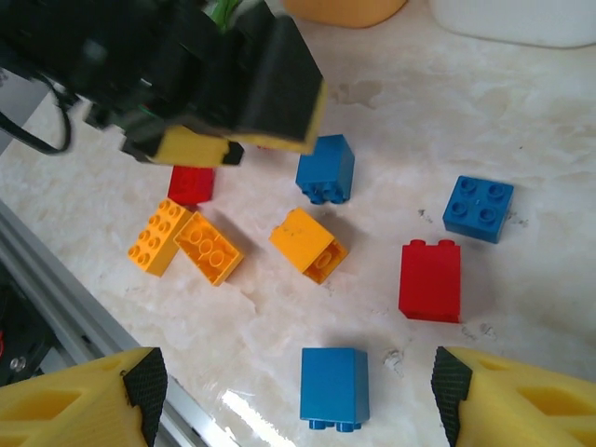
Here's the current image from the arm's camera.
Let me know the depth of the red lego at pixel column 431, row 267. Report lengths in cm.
20.2 cm
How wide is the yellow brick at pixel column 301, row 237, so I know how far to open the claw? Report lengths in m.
0.032 m
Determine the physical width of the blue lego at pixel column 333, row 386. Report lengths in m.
0.040 m
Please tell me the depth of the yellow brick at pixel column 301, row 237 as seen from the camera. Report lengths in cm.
24.4 cm
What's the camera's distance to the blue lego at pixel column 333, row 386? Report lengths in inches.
7.9 in
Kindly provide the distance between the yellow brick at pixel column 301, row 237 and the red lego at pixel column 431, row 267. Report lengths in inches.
3.3 in
